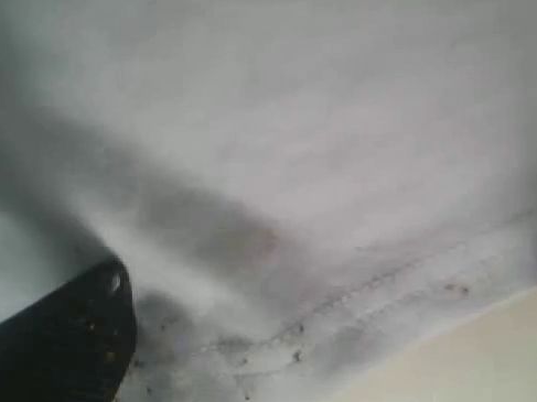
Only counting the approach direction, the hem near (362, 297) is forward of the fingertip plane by 1.4cm.
